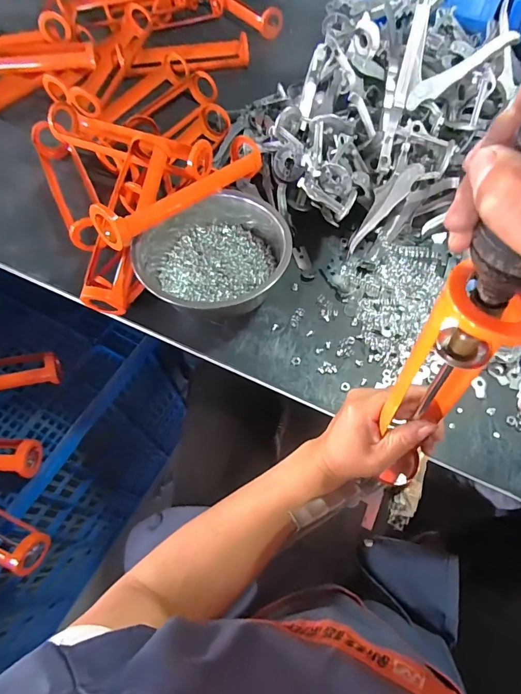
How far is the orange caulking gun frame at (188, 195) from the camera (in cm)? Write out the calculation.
Opposite edges: (93, 227), (250, 138)
True span: about 22.7 cm
Span in pixels = sqrt((250 - 93)^2 + (227 - 138)^2) = 180 px
Focal length: about 400 px
Distance from the camera = focal length * true span / span in pixels = 400 * 22.7 / 180 = 50.4 cm
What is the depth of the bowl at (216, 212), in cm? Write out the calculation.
Opposite edges: (129, 252), (291, 252)
True span: about 20.8 cm
Span in pixels = 291 - 129 = 162 px
Distance from the camera = focal length * true span / span in pixels = 400 * 20.8 / 162 = 51.4 cm
